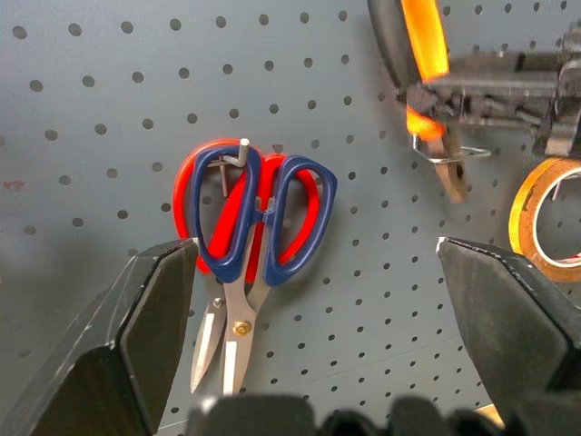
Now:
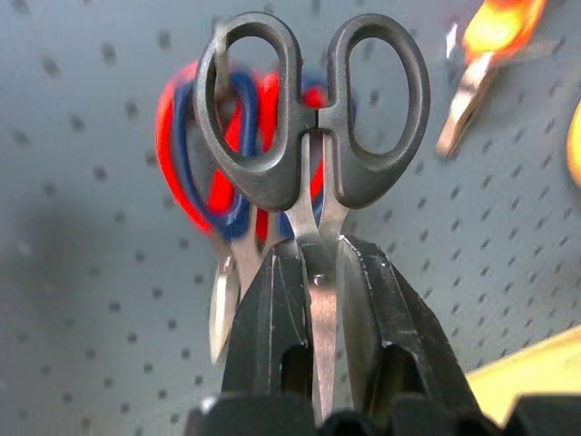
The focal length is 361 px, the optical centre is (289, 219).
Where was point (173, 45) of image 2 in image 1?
[198, 123]
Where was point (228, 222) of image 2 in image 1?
[222, 267]
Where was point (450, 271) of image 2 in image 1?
[409, 327]
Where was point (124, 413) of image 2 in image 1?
out of view
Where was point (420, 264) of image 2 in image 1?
[383, 319]
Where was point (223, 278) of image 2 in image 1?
[212, 314]
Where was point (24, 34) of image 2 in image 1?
[87, 104]
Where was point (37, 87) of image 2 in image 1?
[87, 143]
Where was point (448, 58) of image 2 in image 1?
[411, 152]
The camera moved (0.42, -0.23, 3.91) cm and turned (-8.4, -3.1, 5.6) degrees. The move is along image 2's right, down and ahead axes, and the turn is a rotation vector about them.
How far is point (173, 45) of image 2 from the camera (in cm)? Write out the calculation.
In image 1: (198, 123)
Lens distortion: small
Corrected for the turn = (198, 123) rotated by (8.4, 3.1, -5.6) degrees = (203, 74)
Parallax in x = 203 - 173 = 30 px
Pixels from centre = 203 - 289 = -86 px
Depth = (focal length * move right - pixels from centre * move ahead) / parallax = (361 * 0.42 - (-86) * 3.91) / 30 = (151.62 - (-336.26)) / 30 = 487.88 / 30 = 16.3 cm
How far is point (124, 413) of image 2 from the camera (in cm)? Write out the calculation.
In image 1: out of view, so can't triangulate
Depth by eye ~ 23.4 cm
